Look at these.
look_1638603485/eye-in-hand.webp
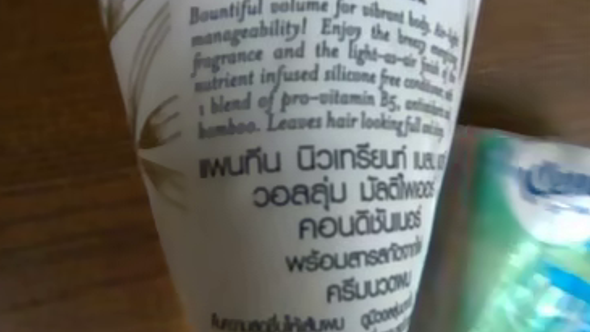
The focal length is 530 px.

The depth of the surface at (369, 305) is 6.0 cm.
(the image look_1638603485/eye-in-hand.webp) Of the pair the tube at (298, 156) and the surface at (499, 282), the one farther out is the surface at (499, 282).
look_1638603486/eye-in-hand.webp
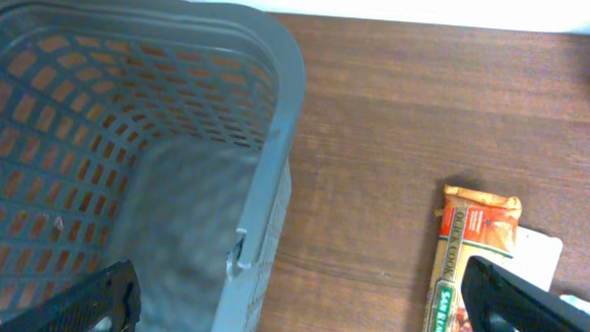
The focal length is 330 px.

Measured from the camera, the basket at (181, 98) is 37.4 cm away.
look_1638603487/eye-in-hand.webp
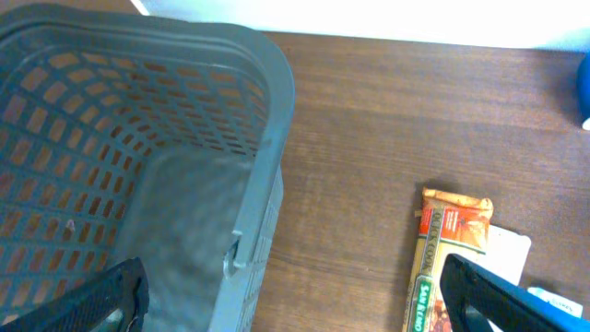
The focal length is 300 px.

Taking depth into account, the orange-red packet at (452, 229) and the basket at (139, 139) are 46.7 cm apart.
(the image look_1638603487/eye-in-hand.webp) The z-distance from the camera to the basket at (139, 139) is 45.0 cm.
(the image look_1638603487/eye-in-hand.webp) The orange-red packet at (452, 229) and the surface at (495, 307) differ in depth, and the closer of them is the surface at (495, 307).
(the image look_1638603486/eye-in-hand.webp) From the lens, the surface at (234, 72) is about 28.4 cm away.
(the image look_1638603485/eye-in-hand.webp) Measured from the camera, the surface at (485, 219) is 12.6 cm away.
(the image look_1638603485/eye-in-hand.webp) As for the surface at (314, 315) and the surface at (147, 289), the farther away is the surface at (147, 289).
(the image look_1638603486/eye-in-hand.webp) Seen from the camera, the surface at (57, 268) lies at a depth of 39.3 cm.
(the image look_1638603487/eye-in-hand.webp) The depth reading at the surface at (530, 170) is 45.0 cm.
